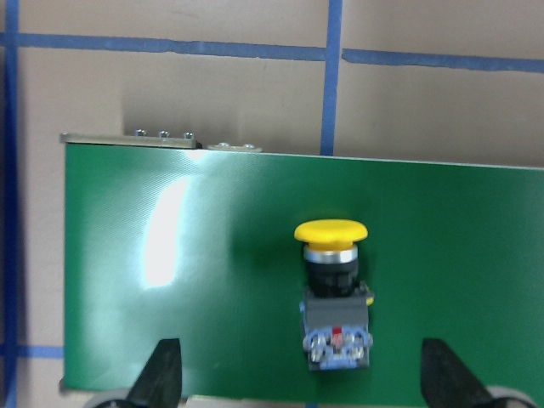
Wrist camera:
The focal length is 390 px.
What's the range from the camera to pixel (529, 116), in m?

About 0.294 metres from the camera.

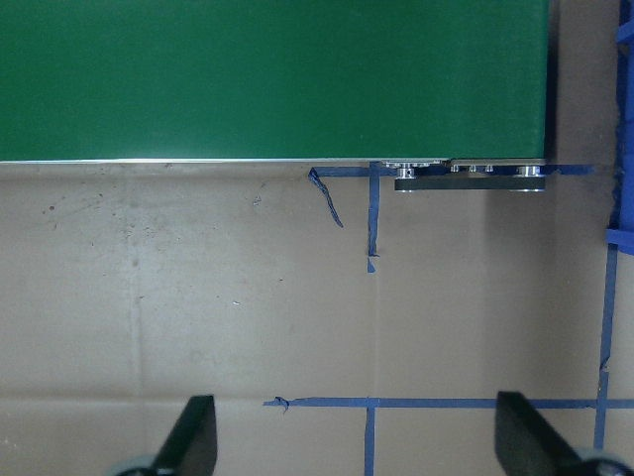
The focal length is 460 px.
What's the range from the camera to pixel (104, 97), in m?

About 0.389 metres from the camera.

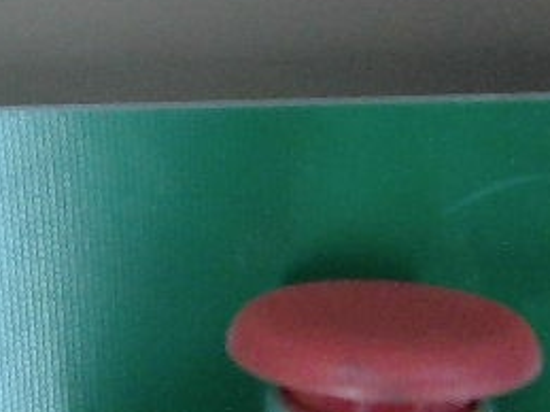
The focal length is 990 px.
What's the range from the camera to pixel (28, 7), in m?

About 0.216 metres from the camera.

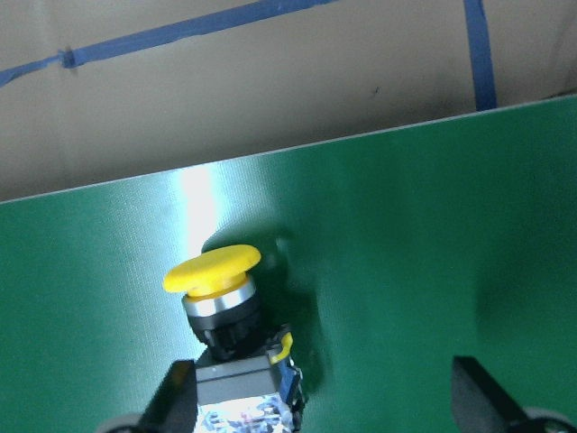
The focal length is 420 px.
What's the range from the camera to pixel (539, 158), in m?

About 0.156 metres from the camera.

